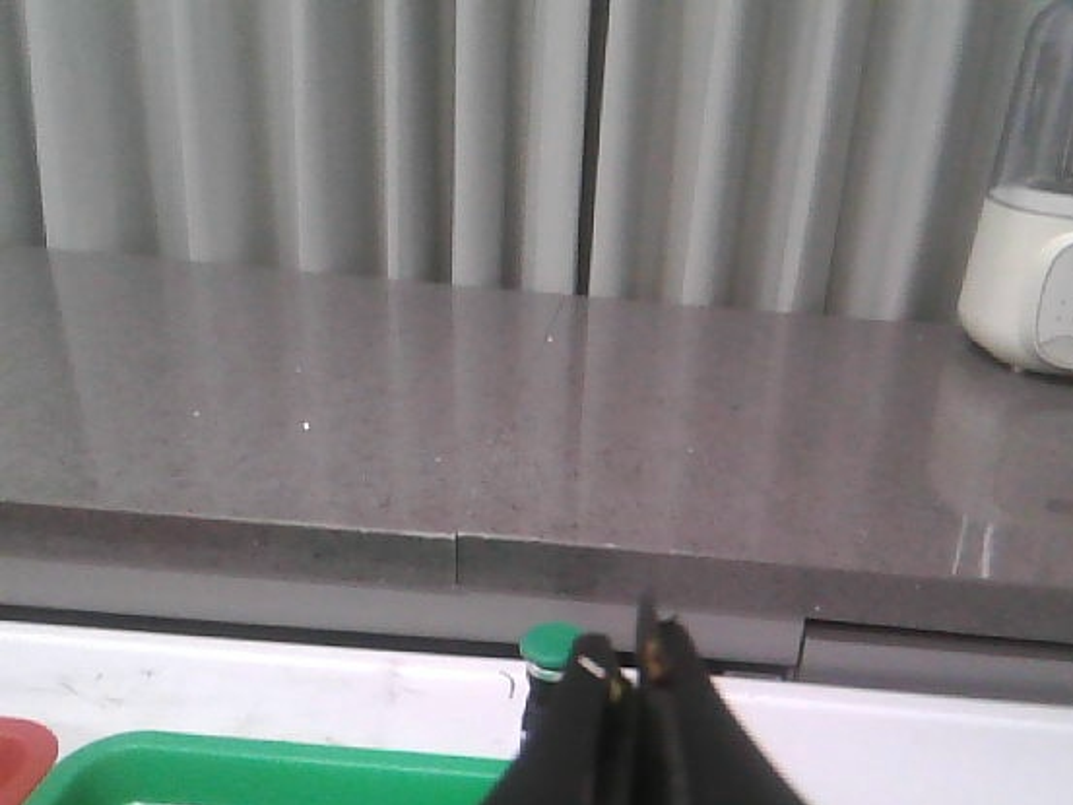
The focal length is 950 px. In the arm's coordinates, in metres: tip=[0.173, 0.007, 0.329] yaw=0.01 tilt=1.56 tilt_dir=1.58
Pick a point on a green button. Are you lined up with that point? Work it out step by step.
Green button: pixel (546, 648)
Going straight down, the gripper lands: below the image
Offset right in the image: about -0.040 m
Offset up in the image: about 0.352 m
Image right, in the arm's axes = (cos(yaw), sin(yaw)) = (cos(0.01), sin(0.01)) = (1.000, 0.010)
Image up, in the arm's axes = (-sin(yaw), cos(yaw)) = (-0.010, 1.000)
Move = offset right * image right + offset up * image up = -0.040 * (1.000, 0.010) + 0.352 * (-0.010, 1.000) = (-0.044, 0.352) m
Goal = tip + move = (0.173, 0.007) + (-0.044, 0.352) = (0.129, 0.359) m
Distance to move = sqrt((-0.044)^2 + 0.352^2) = 0.355 m
Lined up (within 0.02 m)? 0.355 >= 0.02, so no
